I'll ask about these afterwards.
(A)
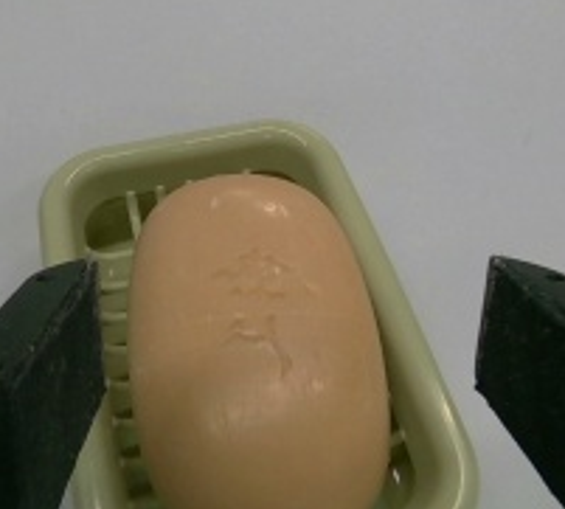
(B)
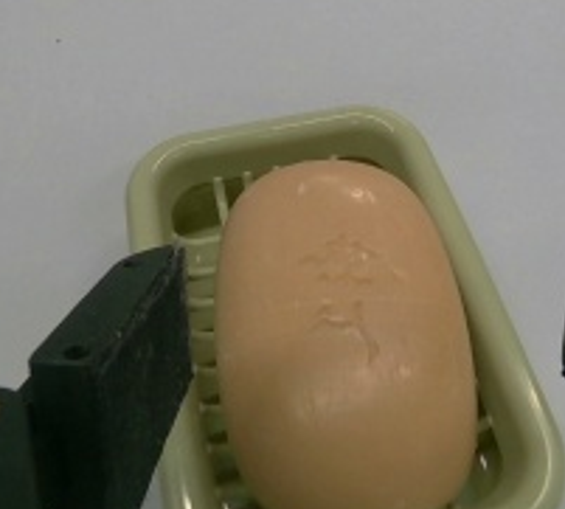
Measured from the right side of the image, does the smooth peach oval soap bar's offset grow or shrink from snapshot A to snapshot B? shrink
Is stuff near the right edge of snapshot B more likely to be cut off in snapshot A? no
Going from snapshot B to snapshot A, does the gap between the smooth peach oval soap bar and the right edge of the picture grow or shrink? grow
